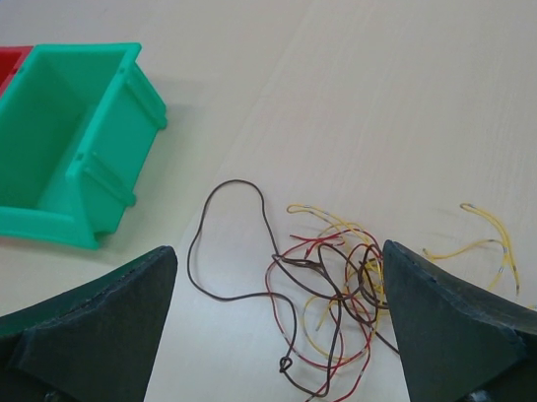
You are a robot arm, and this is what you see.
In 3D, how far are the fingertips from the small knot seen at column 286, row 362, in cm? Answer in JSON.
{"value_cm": 15.3}
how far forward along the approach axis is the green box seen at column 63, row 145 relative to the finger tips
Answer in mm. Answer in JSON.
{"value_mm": 227}
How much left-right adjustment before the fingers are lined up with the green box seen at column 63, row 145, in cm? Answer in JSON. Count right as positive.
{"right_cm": -23.4}
